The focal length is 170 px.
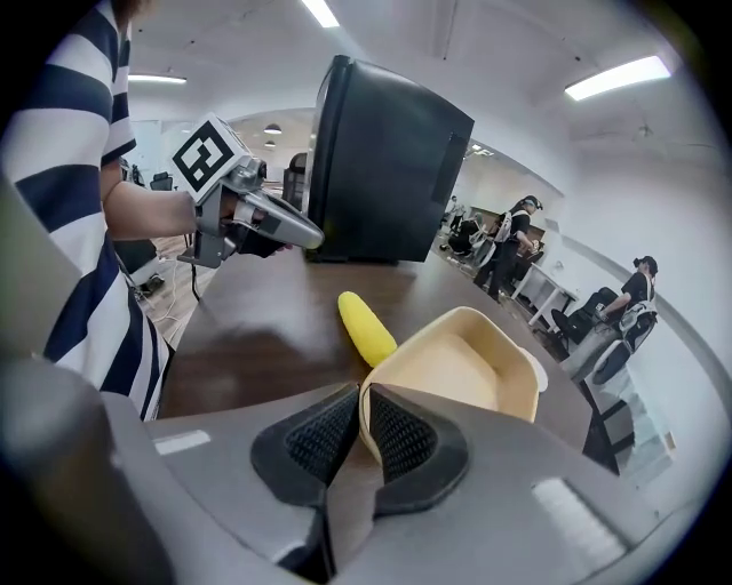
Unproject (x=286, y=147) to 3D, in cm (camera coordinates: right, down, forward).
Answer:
(-193.4, -358.1, 324.9)

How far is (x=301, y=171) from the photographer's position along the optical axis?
124.5 centimetres

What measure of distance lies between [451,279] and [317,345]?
0.529 metres

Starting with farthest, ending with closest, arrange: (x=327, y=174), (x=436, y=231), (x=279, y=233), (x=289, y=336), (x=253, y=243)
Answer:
(x=436, y=231), (x=327, y=174), (x=289, y=336), (x=253, y=243), (x=279, y=233)

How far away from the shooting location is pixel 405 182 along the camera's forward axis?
0.393 metres

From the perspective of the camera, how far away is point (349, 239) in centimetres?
45.1

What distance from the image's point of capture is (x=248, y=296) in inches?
12.01

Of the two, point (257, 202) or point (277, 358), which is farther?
point (277, 358)

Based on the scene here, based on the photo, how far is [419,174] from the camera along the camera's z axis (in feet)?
1.270

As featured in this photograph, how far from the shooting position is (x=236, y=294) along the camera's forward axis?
301 millimetres

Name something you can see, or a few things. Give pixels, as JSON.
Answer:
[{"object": "container", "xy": [458, 359]}]

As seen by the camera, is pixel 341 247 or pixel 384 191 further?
pixel 341 247

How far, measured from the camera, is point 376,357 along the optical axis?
0.737 feet

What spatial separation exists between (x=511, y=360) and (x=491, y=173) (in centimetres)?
564.3

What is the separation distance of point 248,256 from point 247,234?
30.1cm

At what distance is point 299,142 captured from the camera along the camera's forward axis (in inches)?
125.50

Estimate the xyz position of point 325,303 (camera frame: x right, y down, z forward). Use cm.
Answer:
(-8.1, 1.7, 34.0)

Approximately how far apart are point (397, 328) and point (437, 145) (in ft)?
1.532
